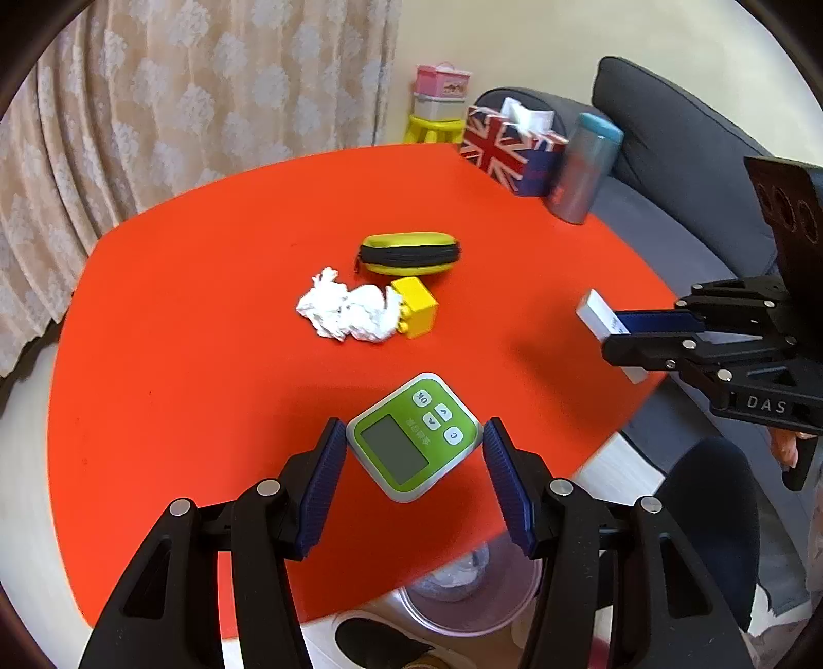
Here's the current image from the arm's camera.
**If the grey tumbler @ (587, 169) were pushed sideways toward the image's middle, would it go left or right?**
Left.

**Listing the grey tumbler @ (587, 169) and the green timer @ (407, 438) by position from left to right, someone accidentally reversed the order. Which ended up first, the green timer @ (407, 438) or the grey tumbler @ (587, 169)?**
The grey tumbler.

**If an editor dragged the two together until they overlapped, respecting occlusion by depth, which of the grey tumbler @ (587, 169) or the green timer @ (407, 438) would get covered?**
The grey tumbler.

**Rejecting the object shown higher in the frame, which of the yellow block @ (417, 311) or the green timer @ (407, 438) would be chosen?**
The green timer.

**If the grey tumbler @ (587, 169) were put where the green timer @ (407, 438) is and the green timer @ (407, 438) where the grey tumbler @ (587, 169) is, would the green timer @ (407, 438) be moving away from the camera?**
Yes.

